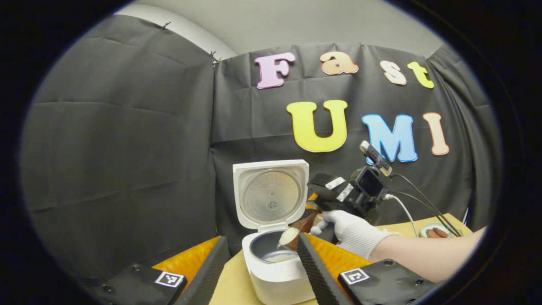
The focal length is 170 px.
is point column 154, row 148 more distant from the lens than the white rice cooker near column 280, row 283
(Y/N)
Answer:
Y
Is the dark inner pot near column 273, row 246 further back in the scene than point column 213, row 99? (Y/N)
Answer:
N
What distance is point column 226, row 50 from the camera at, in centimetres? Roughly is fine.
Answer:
224 centimetres
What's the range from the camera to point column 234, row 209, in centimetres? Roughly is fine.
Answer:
101 centimetres
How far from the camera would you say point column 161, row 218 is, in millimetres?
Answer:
606 millimetres
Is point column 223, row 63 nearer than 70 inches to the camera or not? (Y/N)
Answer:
Y
